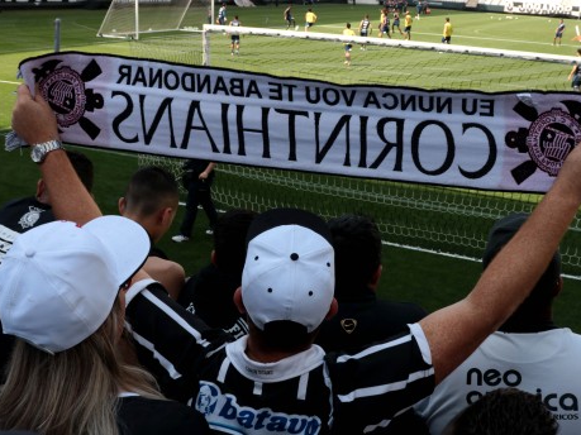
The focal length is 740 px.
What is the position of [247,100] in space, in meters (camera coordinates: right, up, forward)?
(-0.23, 0.64, 4.04)

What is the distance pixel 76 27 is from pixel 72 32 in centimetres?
239

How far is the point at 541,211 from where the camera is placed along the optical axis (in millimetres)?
2216

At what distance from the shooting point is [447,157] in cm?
374

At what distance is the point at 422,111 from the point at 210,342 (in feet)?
6.50

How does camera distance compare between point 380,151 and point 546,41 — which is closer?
point 380,151

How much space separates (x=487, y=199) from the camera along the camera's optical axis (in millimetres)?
11781

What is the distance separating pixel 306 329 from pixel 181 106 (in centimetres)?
215

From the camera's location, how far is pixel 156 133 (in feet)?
13.2

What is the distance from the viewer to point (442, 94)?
151 inches

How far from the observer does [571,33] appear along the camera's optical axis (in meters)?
48.3

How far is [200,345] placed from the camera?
2438 millimetres

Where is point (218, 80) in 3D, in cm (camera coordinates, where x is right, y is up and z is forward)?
(-40, 76, 412)

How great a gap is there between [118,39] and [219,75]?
2844 cm

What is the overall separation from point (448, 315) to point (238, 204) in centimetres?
976

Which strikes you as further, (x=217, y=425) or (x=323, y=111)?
(x=323, y=111)

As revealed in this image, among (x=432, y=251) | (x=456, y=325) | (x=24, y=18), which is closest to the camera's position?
(x=456, y=325)

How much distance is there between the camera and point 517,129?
362 cm

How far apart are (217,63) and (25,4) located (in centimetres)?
2842

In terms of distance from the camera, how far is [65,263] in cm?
200

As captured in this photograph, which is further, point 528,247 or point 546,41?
point 546,41

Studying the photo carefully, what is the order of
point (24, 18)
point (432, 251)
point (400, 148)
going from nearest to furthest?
1. point (400, 148)
2. point (432, 251)
3. point (24, 18)

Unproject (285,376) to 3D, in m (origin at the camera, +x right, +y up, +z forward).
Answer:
(-0.01, -0.47, 2.20)
